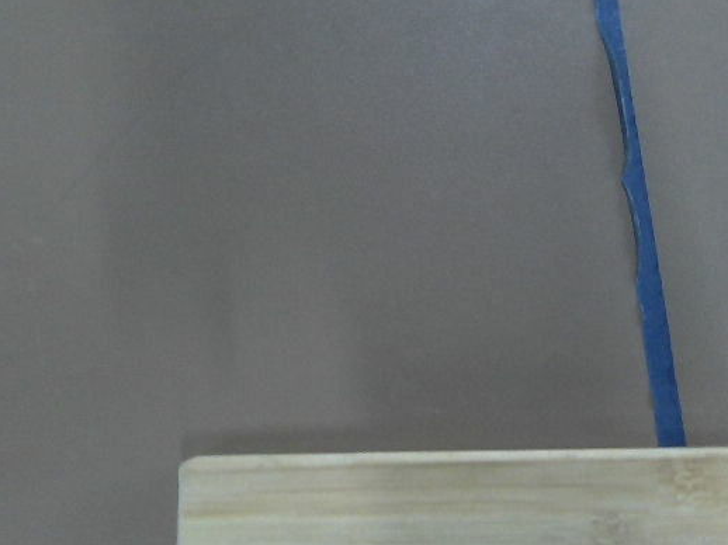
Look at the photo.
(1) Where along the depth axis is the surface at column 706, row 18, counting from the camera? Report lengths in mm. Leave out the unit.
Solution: 265
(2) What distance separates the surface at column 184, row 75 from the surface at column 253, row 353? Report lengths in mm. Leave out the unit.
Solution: 127
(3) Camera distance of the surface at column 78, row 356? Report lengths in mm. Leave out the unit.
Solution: 276
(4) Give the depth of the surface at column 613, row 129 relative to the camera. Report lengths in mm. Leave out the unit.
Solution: 263
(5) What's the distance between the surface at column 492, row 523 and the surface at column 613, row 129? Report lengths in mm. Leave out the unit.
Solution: 162
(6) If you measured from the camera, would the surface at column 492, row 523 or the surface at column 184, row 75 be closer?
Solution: surface at column 492, row 523
